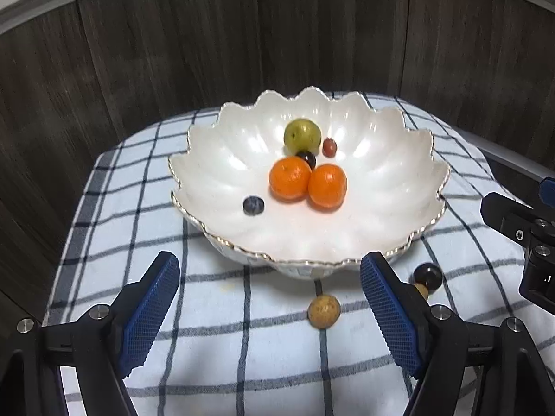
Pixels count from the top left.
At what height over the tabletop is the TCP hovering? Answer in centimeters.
Approx. 11.3 cm.
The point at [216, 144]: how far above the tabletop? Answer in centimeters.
Approx. 3.6 cm.
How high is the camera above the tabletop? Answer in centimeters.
Approx. 22.4 cm.
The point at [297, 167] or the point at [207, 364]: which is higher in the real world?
The point at [297, 167].
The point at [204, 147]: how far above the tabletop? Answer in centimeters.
Approx. 4.3 cm.
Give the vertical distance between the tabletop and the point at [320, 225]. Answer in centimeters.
Approx. 0.0 cm.
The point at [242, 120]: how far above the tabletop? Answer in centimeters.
Approx. 4.3 cm.
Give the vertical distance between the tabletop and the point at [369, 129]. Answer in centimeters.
Approx. 3.2 cm.
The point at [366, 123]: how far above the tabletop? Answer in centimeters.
Approx. 3.6 cm.
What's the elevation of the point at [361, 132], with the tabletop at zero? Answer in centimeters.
Approx. 2.6 cm.
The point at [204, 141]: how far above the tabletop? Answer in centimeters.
Approx. 4.7 cm.
